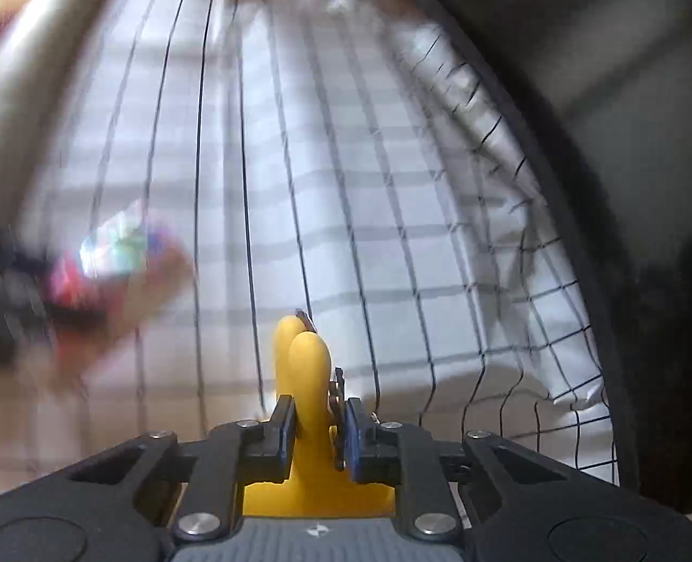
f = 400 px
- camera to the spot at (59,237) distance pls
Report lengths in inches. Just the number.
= 9.1
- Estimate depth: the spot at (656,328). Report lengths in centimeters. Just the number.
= 21.8
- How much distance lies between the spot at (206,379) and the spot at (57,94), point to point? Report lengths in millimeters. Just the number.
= 300
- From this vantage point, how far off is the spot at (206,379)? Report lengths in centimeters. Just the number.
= 23.8
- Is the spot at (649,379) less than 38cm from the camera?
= yep
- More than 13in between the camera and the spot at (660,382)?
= nope
